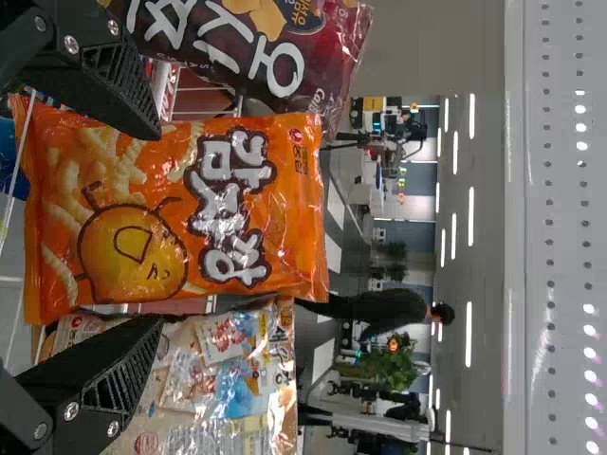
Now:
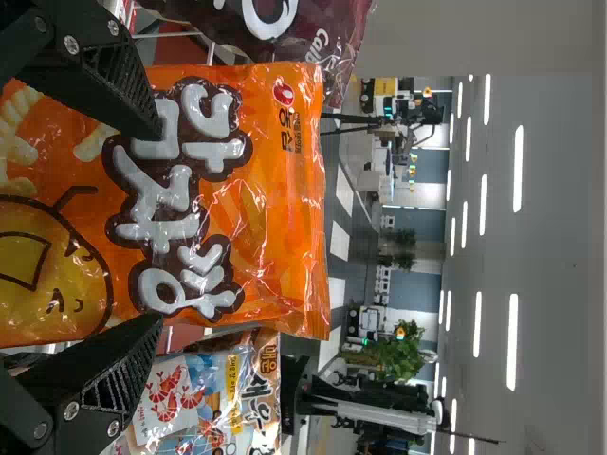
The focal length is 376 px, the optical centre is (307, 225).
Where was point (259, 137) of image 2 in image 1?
[281, 164]
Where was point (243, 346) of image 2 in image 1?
[269, 307]
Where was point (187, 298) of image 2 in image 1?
[235, 270]
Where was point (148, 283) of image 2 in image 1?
[210, 260]
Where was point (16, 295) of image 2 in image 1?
[131, 266]
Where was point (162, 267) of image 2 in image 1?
[220, 249]
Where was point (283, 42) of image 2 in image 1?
[293, 98]
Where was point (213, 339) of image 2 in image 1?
[247, 304]
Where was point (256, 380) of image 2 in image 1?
[278, 330]
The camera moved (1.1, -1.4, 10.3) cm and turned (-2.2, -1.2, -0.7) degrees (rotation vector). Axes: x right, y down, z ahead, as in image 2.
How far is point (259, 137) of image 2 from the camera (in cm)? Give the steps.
Same point in image 1: (281, 164)
Lens distortion: small
With the camera's turn undone = (281, 164) rotated by (2.2, 1.2, 0.7) degrees = (290, 149)
Shift in x = 290 - 259 = 31 px
Pixels from centre = 290 - 307 = -17 px
Depth = (focal length * move right - pixels from centre * move ahead) / shift = (376 * 1.1 - (-17) * 10.3) / 31 = (413.6 - (-175.1)) / 31 = 588.7 / 31 = 19.0 cm
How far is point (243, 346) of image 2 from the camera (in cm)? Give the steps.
Same point in image 1: (269, 307)
Lens distortion: small
With the camera's turn undone = (269, 307) rotated by (2.2, 1.2, 0.7) degrees = (276, 291)
Shift in y = 291 - 346 = -55 px
Pixels from centre = 291 - 225 = 66 px
Depth = (focal length * move down - pixels from centre * move ahead) / shift = (376 * (-1.4) - 66 * 10.3) / (-55) = (-526.4 - 679.8) / (-55) = -1206.2 / (-55) = 21.9 cm
